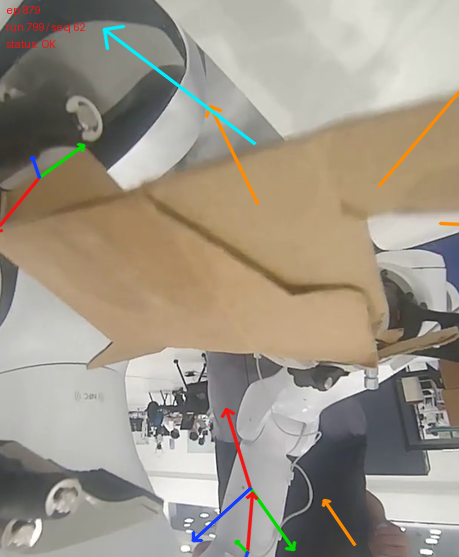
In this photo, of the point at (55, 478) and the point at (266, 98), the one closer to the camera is the point at (55, 478).
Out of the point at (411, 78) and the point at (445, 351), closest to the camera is the point at (445, 351).
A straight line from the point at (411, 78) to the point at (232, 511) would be 0.581 m long.
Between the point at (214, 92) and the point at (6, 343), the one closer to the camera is the point at (6, 343).
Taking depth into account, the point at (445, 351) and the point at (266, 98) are 0.258 m apart.
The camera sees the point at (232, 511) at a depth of 0.525 m.
